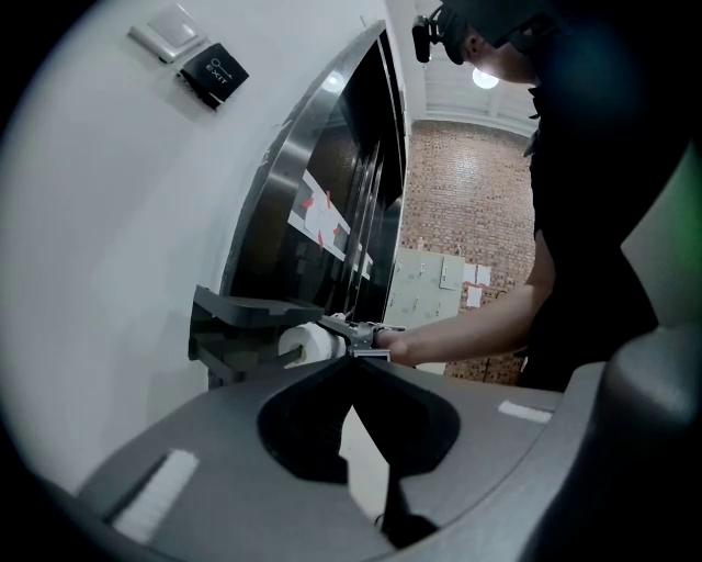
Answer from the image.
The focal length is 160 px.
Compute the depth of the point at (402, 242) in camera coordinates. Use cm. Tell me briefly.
220 cm.
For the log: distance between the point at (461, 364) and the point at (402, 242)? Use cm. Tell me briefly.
About 175 cm.
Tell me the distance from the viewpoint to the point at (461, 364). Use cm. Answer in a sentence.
The point at (461, 364) sits about 164 cm away.
